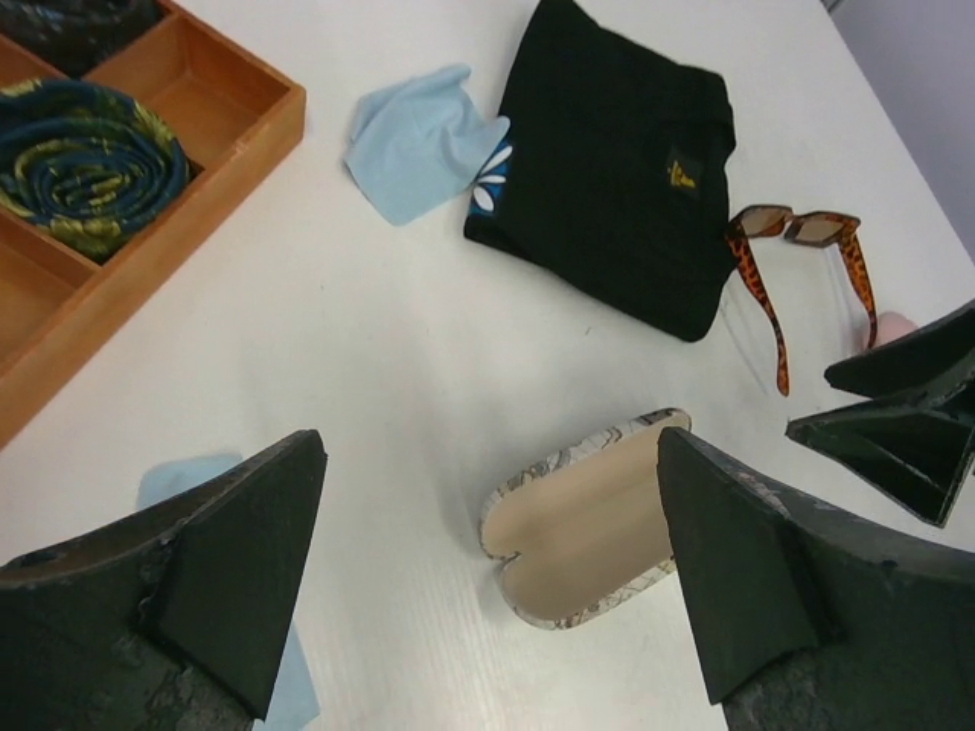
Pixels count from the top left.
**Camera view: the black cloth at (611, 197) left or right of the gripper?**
right

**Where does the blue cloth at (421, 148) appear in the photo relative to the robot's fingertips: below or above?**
above

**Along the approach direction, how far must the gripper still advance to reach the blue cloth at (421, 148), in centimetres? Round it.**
around 33 centimetres

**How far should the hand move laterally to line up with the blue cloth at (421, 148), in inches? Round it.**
left 2 inches

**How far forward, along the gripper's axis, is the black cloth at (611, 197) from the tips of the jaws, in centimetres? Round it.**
around 32 centimetres

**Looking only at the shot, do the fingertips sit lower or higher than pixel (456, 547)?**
higher

